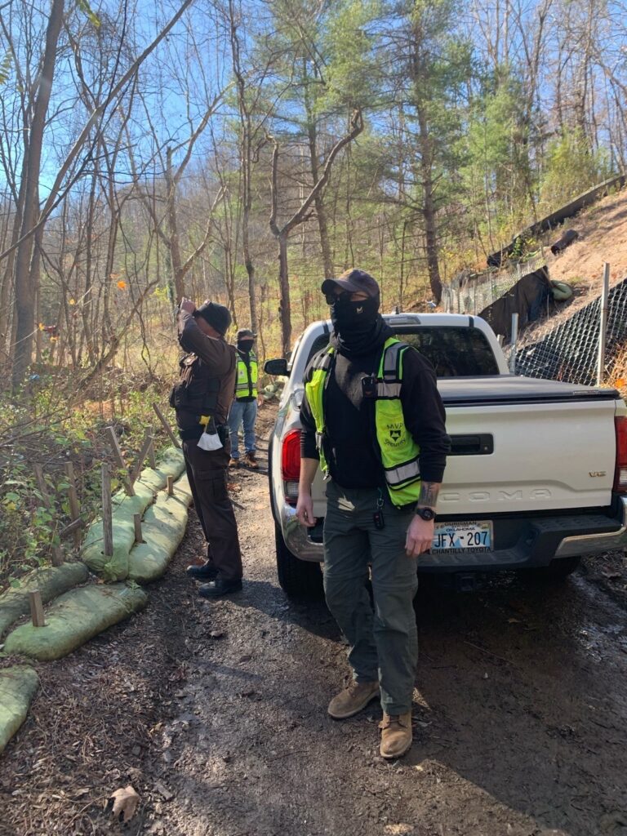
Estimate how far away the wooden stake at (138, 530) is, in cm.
428.9
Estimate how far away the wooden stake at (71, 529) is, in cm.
409.8
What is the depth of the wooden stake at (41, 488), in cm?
426.6
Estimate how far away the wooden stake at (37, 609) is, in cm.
299.0
